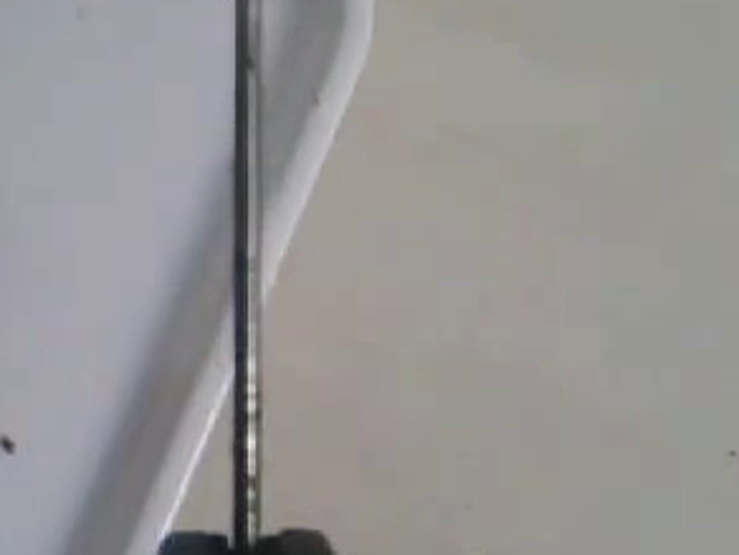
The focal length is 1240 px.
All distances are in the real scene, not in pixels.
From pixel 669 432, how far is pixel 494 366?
0.116ft

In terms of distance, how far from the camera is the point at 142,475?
0.246 m

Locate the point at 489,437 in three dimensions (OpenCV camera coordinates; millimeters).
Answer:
(24, 32, 252)

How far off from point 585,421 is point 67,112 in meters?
0.125

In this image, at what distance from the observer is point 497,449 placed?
0.252m

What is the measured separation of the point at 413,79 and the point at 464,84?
11 mm

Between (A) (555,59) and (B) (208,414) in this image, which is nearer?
(B) (208,414)

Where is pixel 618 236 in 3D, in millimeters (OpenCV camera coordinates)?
(50, -8, 260)

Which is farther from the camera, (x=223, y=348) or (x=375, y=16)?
(x=375, y=16)

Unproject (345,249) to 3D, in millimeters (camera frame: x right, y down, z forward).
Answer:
(-5, -6, 259)

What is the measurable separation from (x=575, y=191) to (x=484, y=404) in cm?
4.8

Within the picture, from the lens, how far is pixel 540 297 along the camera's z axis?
0.844 feet

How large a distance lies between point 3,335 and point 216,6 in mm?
84

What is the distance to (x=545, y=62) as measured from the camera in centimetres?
26.6

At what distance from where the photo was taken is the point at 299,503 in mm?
250

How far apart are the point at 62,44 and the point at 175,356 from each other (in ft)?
0.240

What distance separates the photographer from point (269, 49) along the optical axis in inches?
10.44

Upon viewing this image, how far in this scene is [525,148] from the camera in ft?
0.862

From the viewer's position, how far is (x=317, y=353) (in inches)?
10.04

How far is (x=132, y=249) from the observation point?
25.7 centimetres
